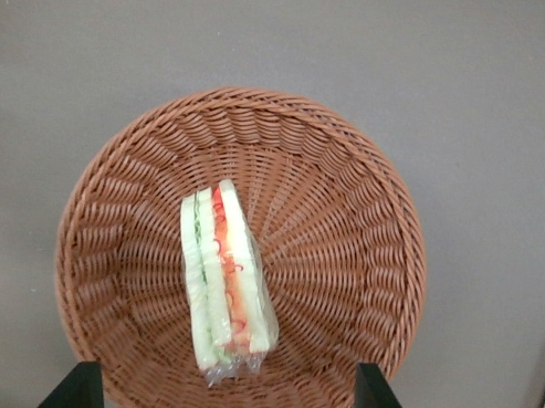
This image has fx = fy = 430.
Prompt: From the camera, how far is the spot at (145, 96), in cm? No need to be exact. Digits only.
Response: 38

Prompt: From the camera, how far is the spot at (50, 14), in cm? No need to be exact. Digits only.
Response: 38

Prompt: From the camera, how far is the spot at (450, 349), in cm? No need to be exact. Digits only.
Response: 40

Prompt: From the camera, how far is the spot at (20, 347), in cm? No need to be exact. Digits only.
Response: 38

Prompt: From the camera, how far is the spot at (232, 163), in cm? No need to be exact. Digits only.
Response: 38

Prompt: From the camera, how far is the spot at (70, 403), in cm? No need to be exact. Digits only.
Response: 12

